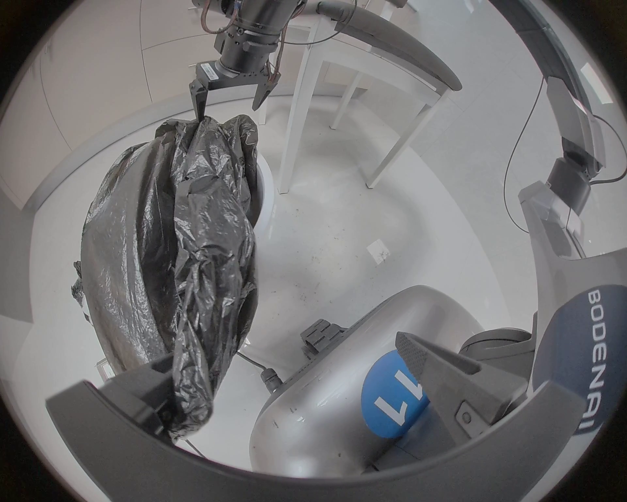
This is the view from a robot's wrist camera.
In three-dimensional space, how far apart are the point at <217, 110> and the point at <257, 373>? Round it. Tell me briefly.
approx 0.94 m
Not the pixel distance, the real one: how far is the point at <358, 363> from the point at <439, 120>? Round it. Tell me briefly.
Somewhere around 1.23 m.
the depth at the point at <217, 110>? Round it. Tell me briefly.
Approximately 0.53 m.
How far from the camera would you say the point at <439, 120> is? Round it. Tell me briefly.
It's about 0.68 m away.
